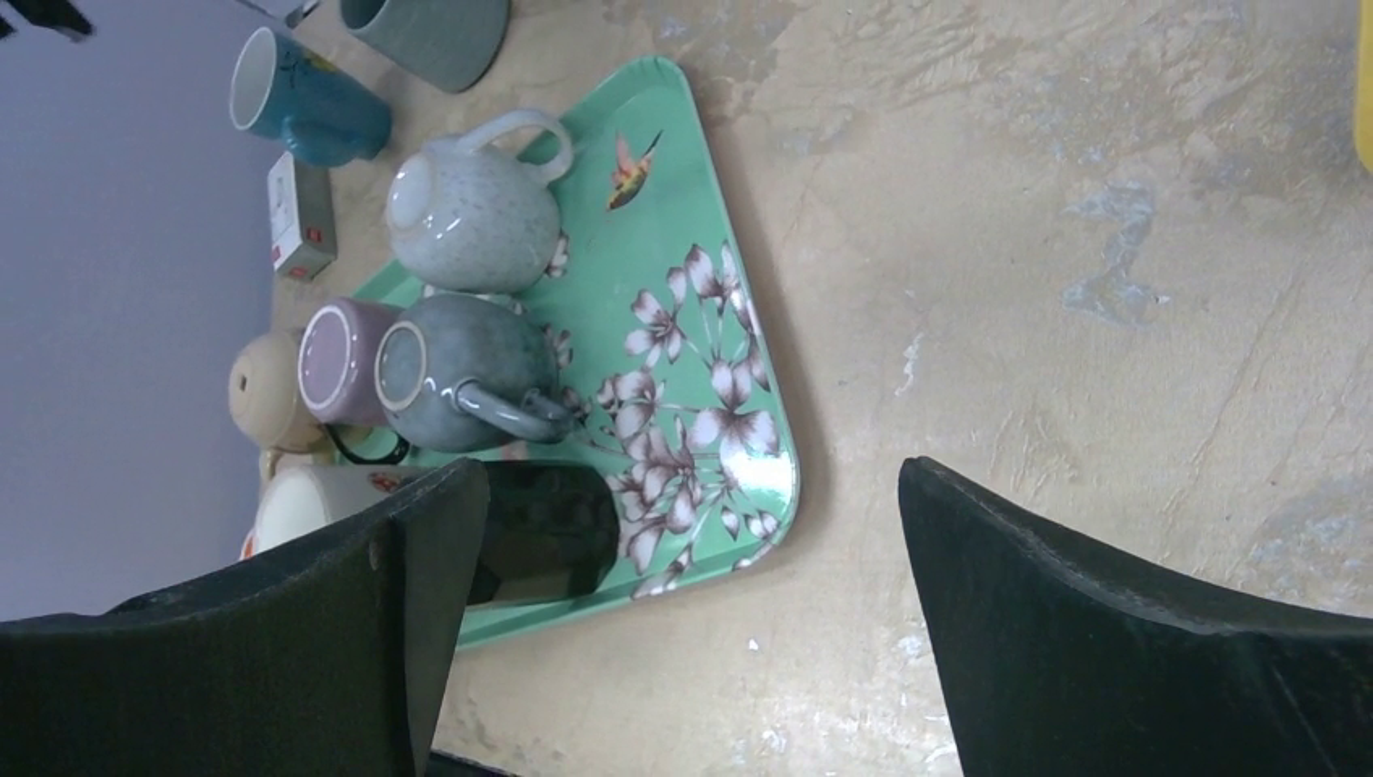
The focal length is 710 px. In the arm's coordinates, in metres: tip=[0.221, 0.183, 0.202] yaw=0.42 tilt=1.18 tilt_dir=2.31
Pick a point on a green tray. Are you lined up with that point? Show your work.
Green tray: pixel (641, 300)
Going straight down, the gripper lands at: (968, 497)
Offset right in the image ≈ -0.178 m
Offset up in the image ≈ 0.120 m
Image right, in the arm's axes = (cos(yaw), sin(yaw)) = (cos(0.42), sin(0.42)) = (0.913, 0.408)
Image up, in the arm's axes = (-sin(yaw), cos(yaw)) = (-0.408, 0.913)
Move = offset right · image right + offset up · image up = -0.178 · (0.913, 0.408) + 0.120 · (-0.408, 0.913) = (-0.211, 0.037) m
New position = tip + move = (0.221, 0.183) + (-0.211, 0.037) = (0.010, 0.220) m
Length of the move = √((-0.211)² + 0.037²) = 0.214 m
Lined up (within 0.02 m)? 0.214 ≥ 0.02, so no
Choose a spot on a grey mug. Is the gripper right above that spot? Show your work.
Grey mug: pixel (465, 373)
Going straight down, the gripper lands at: (968, 497)
Offset right in the image ≈ -0.242 m
Offset up in the image ≈ 0.071 m
Image right, in the arm's axes = (cos(yaw), sin(yaw)) = (cos(0.42), sin(0.42)) = (0.913, 0.408)
Image up, in the arm's axes = (-sin(yaw), cos(yaw)) = (-0.408, 0.913)
Move = offset right · image right + offset up · image up = -0.242 · (0.913, 0.408) + 0.071 · (-0.408, 0.913) = (-0.250, -0.034) m
New position = tip + move = (0.221, 0.183) + (-0.250, -0.034) = (-0.029, 0.149) m
Length of the move = √((-0.250)² + (-0.034)²) = 0.252 m
Lined up (within 0.02 m)? 0.252 ≥ 0.02, so no
